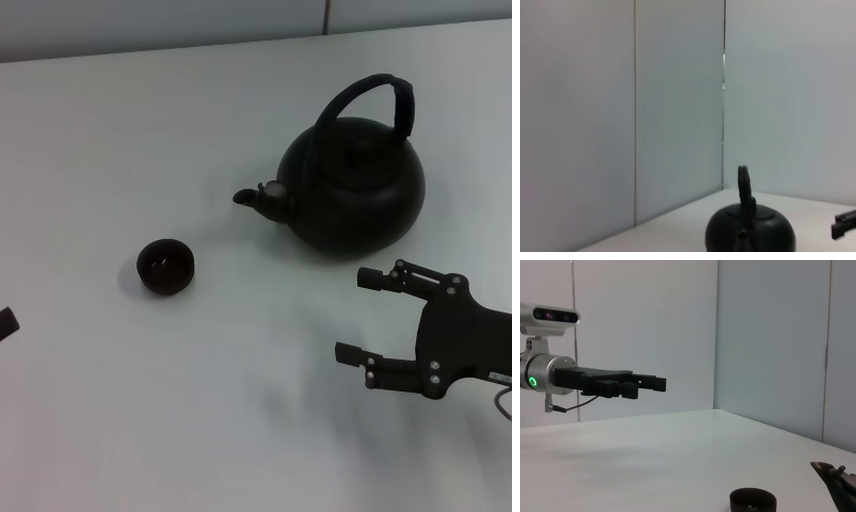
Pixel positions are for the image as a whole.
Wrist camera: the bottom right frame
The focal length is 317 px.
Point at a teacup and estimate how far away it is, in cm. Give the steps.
Location: (752, 500)
Edges: (730, 499), (776, 499)
Size in the image = 776 - 730 = 46 px
True size ≈ 5.0 cm
Depth = focal length × true size / size in the image = 317 × 5.0 / 46 = 34.5 cm
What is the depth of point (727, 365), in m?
0.929
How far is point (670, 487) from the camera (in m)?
0.438
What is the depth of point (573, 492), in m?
0.420
